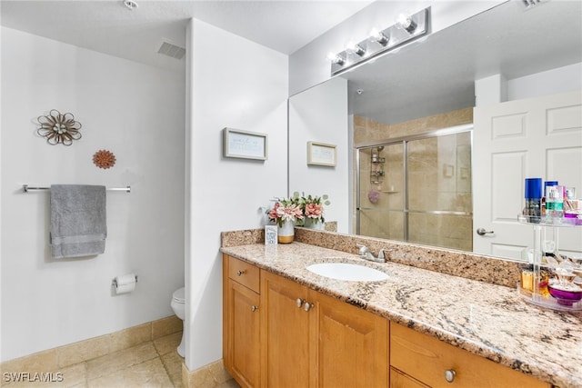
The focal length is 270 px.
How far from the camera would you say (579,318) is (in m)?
0.81

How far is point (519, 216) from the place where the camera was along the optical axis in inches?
43.4

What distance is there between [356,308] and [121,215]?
6.78ft

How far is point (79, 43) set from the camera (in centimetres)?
202

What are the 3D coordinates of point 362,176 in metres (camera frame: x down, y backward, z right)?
(-0.11, -1.80, 0.47)

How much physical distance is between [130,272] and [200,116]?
4.75ft

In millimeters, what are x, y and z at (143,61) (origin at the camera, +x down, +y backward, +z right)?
(-1114, -2299, -1240)

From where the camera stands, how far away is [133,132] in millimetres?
2295

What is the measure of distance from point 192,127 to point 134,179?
0.92 metres

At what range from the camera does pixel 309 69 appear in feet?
6.82

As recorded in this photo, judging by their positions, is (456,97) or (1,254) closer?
(456,97)

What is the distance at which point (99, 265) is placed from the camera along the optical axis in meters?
2.13

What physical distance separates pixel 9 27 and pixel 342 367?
283 centimetres

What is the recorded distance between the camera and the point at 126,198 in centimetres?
226

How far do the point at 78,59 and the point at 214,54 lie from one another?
1.10 metres

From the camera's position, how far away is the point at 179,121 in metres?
2.52

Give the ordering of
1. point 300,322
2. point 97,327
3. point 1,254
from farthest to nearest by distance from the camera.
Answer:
1. point 97,327
2. point 1,254
3. point 300,322

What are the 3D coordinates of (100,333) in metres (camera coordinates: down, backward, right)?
(1.09, -2.12, -1.48)

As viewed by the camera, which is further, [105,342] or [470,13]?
[105,342]

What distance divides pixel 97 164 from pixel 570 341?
2.70 metres

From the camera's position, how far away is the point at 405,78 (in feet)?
5.20

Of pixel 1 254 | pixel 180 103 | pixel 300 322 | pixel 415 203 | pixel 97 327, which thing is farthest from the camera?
pixel 180 103

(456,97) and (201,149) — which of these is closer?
(456,97)
